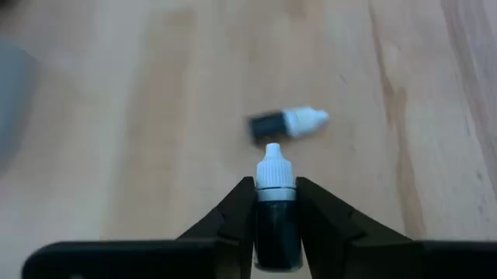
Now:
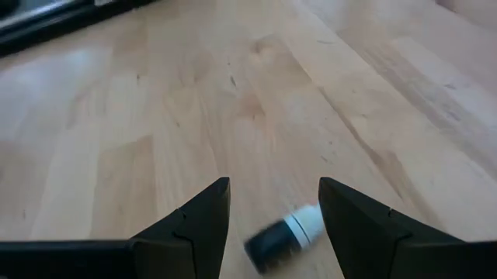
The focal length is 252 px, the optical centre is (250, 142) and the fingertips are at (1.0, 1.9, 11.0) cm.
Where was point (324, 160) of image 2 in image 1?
[341, 79]
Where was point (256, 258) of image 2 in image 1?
[255, 132]
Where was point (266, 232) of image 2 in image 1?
[267, 118]
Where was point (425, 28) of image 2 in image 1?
out of view
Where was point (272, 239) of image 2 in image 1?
[270, 125]
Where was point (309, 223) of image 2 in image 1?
[304, 121]
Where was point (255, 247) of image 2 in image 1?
[255, 125]
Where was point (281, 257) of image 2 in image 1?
[273, 139]
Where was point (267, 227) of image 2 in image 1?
[269, 115]
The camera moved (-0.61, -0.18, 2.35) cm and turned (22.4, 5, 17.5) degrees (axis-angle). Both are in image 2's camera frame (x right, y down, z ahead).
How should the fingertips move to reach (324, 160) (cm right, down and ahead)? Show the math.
Same point in image 1: (341, 79)
Lens distortion: small
Corrected for the turn = (341, 79) rotated by (-22.4, -5, -17.5) degrees = (307, 158)
Shift in x = 307 - 324 = -17 px
Pixels from centre = 307 - 250 = 57 px
Depth = (focal length * move right - pixels from centre * move ahead) / shift = (252 * (-0.61) - 57 * 2.35) / (-17) = (-153.72 - 133.95) / (-17) = -287.67 / (-17) = 16.9 cm
Right of the camera = (x - centre x) * depth / focal length = (324 - 250) * 16.9 / 252 = 5.0 cm
Down from the camera = (y - centre y) * depth / focal length = (160 - 142) * 16.9 / 252 = 1.2 cm
From the fingertips = (right, down, depth) - fingertips = (5.0, 1.2, 16.9) - (1.0, 1.9, 11.0) = (4.0, -0.7, 5.9) cm
Is that point where the fingertips would close? no
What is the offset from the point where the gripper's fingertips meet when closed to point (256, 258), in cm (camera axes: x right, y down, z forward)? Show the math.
Same point in image 1: (255, 132)
Lens distortion: small
Corrected for the turn = (255, 132) rotated by (-22.4, -5, -17.5) degrees = (245, 235)
Shift in y = 235 - 258 = -23 px
Pixels from centre = 235 - 142 = 93 px
Depth = (focal length * move down - pixels from centre * move ahead) / shift = (252 * (-0.18) - 93 * 2.35) / (-23) = (-45.36 - 218.55) / (-23) = -263.91 / (-23) = 11.5 cm
Right of the camera = (x - centre x) * depth / focal length = (256 - 250) * 11.5 / 252 = 0.3 cm
Down from the camera = (y - centre y) * depth / focal length = (258 - 142) * 11.5 / 252 = 5.3 cm
From the fingertips = (right, down, depth) - fingertips = (0.3, 5.3, 11.5) - (1.0, 1.9, 11.0) = (-0.7, 3.4, 0.5) cm
Is that point where the fingertips would close? no
